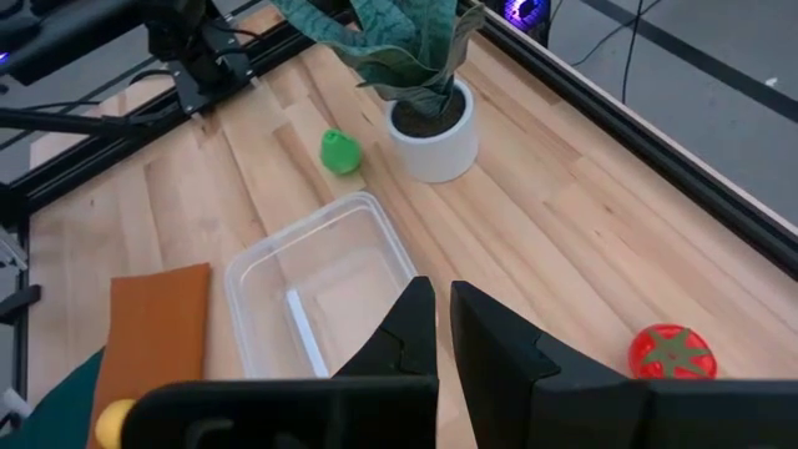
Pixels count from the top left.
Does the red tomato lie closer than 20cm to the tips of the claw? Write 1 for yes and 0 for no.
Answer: 0
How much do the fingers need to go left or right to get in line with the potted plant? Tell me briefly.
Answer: That's 0.6cm left.
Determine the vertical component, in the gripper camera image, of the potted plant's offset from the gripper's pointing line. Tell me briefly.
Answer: Just 7.4cm up.
